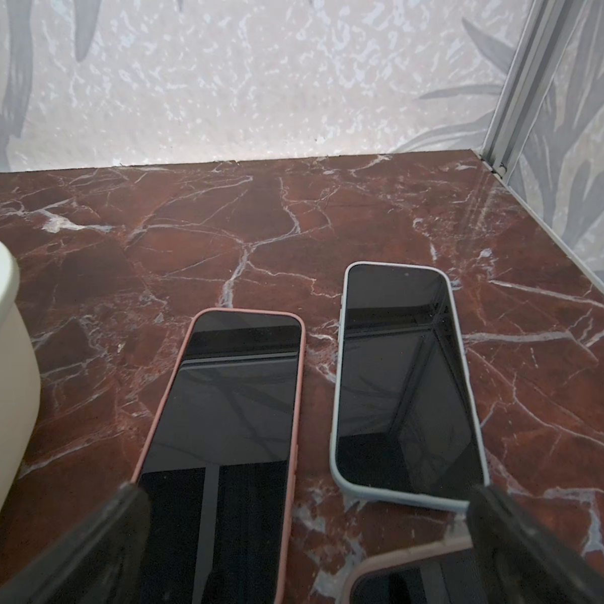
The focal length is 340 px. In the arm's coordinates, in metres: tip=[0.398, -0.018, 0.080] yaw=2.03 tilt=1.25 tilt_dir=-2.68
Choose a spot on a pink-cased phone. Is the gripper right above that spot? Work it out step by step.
Pink-cased phone: at (293, 451)
Spot straight below the gripper: (312, 557)
Gap right in the image: about -0.010 m
Gap up in the image: about 0.042 m
Image right, in the arm's axes = (cos(yaw), sin(yaw)) = (cos(2.03), sin(2.03)) = (-0.443, 0.896)
Image up, in the arm's axes = (-sin(yaw), cos(yaw)) = (-0.896, -0.443)
Move = gap right * image right + gap up * image up = -0.010 * (-0.443, 0.896) + 0.042 * (-0.896, -0.443) = (-0.033, -0.028) m
Goal = tip + move = (0.398, -0.018) + (-0.033, -0.028) = (0.365, -0.046) m
Length of the move = sqrt((-0.033)^2 + (-0.028)^2) = 0.043 m
Lined up (within 0.02 m)? 0.043 >= 0.02, so no
